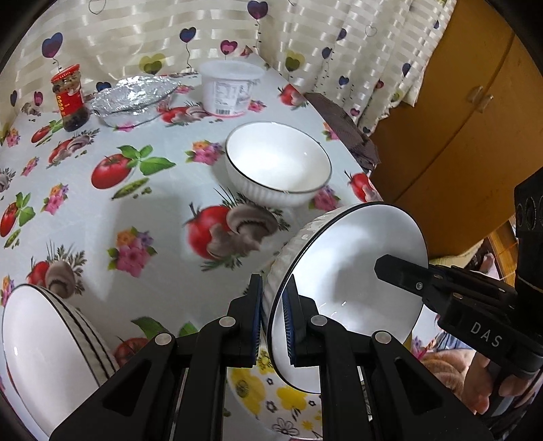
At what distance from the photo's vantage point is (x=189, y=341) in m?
0.068

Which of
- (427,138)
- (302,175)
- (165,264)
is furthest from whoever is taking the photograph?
(427,138)

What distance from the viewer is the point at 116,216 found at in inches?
7.61

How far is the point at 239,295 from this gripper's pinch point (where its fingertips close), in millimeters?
74

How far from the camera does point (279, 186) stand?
0.884 feet

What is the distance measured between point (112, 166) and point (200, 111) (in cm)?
19.0

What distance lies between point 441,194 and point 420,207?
0.134m

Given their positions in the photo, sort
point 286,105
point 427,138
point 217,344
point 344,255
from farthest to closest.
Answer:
point 427,138
point 286,105
point 344,255
point 217,344

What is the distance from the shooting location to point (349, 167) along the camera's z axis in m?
0.330

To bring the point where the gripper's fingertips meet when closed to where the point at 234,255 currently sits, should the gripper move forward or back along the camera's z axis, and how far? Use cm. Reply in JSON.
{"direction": "forward", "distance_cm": 7.9}

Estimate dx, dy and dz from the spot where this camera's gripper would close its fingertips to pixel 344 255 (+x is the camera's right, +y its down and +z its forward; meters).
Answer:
(0.054, -0.014, 0.014)

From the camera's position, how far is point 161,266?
183 millimetres

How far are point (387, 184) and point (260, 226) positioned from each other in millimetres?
913

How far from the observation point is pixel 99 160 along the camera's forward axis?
22.3 cm

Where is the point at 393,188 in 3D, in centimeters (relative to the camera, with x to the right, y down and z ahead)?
(60.0, -19.0, 87.5)

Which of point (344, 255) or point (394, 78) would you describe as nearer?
point (344, 255)

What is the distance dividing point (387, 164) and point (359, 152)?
35.3cm

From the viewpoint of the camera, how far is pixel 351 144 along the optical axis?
0.601 metres

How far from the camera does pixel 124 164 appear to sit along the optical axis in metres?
0.231

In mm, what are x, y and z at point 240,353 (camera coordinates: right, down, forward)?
(-11, 46, 66)

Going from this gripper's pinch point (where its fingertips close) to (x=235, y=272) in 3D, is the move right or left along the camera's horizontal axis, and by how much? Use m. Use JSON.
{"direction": "left", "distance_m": 0.034}

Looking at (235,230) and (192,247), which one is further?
(235,230)

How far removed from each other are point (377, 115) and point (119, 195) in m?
0.927

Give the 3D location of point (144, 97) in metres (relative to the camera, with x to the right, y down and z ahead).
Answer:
(-0.266, -0.275, 0.316)

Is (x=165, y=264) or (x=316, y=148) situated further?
(x=316, y=148)

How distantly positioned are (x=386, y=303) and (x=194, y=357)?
141mm

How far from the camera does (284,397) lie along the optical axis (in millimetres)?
135
